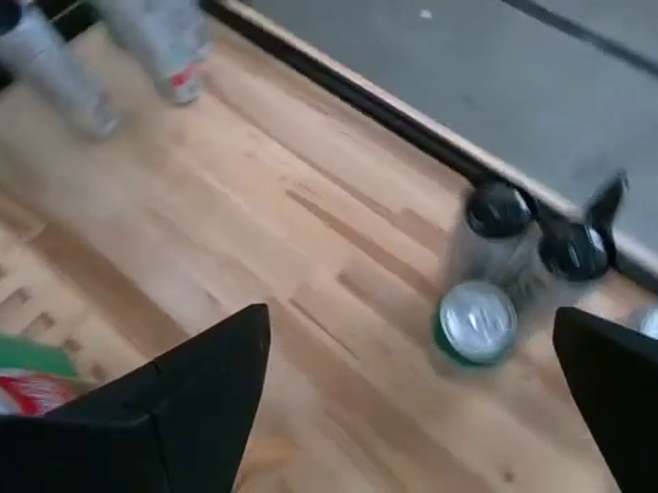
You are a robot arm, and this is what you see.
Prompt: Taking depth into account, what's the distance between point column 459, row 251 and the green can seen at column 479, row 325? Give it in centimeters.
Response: 6.7

